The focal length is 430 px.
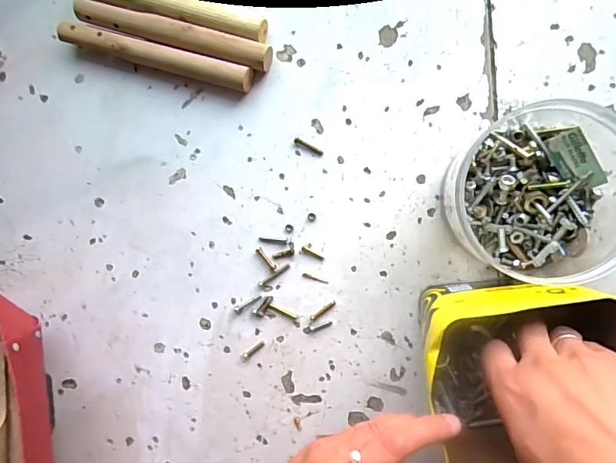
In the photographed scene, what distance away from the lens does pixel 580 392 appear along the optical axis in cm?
22.4

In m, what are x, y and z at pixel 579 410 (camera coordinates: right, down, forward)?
(0.139, 0.091, 0.219)

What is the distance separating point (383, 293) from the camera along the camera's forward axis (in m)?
0.36

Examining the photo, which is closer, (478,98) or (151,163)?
(478,98)

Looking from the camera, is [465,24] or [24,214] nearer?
[465,24]

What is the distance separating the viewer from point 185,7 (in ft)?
1.18

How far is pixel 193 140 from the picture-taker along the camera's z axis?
384 millimetres

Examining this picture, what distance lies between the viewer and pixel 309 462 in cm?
26.8

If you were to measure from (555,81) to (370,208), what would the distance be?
0.573ft

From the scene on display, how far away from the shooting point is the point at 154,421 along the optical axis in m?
0.40

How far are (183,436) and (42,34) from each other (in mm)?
393

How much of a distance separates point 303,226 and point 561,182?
20.1 cm

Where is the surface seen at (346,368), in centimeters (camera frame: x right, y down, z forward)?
(3.4, 11.9, 37.2)

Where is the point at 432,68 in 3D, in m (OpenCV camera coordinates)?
(0.101, -0.134, 0.351)

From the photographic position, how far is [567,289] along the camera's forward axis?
0.28 m

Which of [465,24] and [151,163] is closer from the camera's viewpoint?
[465,24]

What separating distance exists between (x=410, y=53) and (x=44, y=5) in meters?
0.34

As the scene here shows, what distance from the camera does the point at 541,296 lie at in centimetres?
28.4

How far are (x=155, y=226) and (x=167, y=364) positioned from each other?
0.13 metres

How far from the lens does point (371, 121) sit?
1.179 feet

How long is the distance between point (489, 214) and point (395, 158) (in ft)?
0.28
